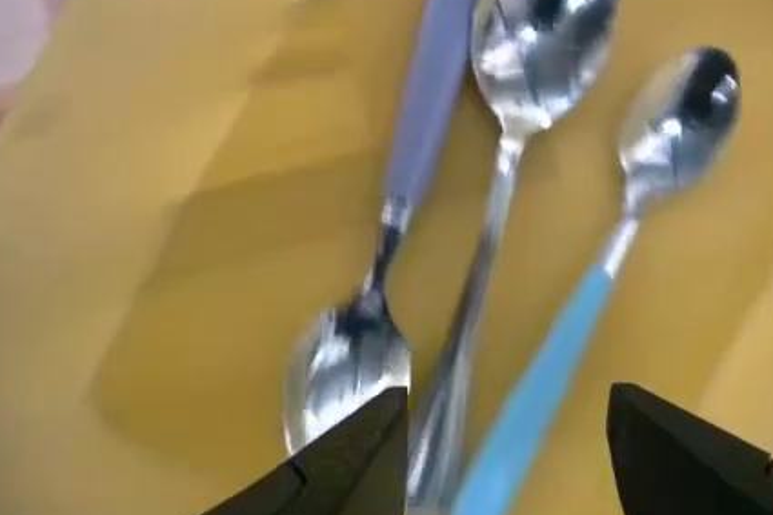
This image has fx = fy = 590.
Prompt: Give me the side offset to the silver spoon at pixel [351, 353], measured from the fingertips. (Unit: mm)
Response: 38 left

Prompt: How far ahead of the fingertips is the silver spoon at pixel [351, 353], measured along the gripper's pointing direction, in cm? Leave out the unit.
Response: 4.9

